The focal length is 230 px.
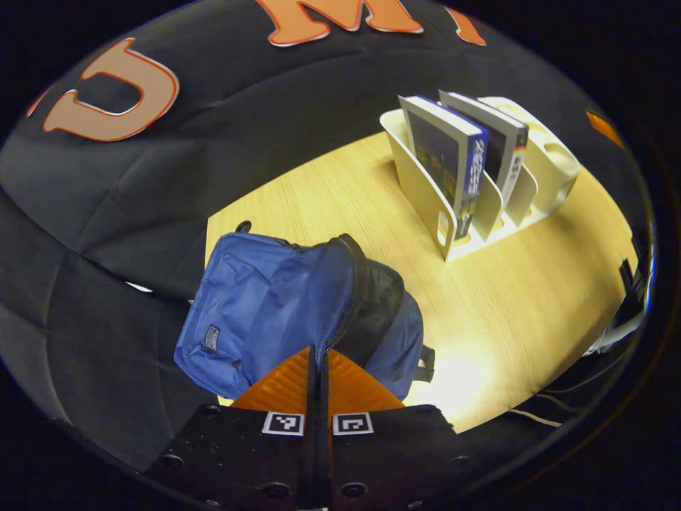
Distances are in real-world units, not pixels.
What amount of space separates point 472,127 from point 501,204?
0.462 feet

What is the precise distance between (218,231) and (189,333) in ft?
1.302

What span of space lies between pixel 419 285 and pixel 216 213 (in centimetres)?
64.5

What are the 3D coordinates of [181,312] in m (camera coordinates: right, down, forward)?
(-0.609, 0.253, 0.694)

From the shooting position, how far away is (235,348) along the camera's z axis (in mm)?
290

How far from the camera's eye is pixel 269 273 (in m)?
0.352

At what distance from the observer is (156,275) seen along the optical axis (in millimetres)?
626

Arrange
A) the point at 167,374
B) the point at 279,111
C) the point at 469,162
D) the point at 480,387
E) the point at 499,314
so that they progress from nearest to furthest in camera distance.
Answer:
the point at 469,162, the point at 480,387, the point at 499,314, the point at 279,111, the point at 167,374

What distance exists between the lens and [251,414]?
0.059 meters

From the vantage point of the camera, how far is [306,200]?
1.817 feet

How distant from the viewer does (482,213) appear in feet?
1.096

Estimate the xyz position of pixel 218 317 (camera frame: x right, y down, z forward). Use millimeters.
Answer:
(-199, 117, 321)

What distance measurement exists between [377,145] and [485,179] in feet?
1.285

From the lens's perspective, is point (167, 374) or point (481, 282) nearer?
point (481, 282)

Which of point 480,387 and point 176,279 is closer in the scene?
point 480,387

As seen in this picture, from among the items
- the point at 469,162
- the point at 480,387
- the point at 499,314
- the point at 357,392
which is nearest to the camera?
the point at 357,392

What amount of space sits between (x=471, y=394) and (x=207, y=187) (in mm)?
806

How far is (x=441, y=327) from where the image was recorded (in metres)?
0.329

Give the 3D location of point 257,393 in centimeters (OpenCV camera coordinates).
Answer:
(-3.6, 7.1, 8.0)

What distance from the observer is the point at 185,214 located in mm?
578

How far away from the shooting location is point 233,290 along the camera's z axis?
1.136ft

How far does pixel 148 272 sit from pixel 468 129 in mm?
951

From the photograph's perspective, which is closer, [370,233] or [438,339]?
[438,339]
